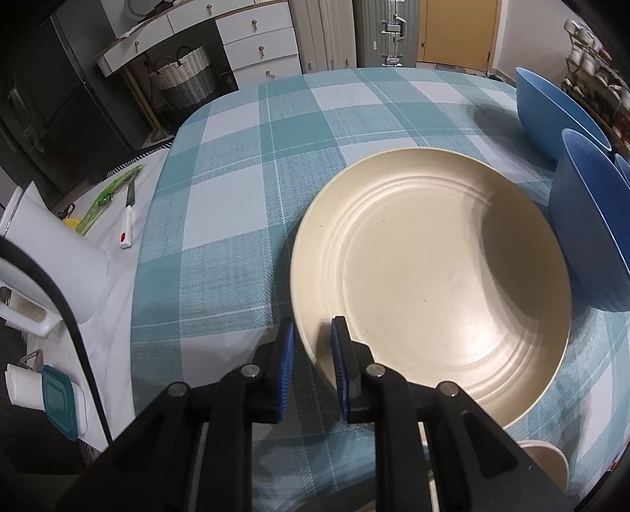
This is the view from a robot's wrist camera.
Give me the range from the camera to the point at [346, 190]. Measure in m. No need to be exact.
The camera is 0.16 m from the point at [346, 190].
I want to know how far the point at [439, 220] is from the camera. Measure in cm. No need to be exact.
16 cm from the camera.
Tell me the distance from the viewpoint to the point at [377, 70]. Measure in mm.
I'd estimate 294 mm.
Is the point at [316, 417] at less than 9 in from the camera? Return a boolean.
True
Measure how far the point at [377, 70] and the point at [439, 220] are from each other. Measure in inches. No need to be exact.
Best guess: 12 in.
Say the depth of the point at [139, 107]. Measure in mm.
1011 mm, roughly.
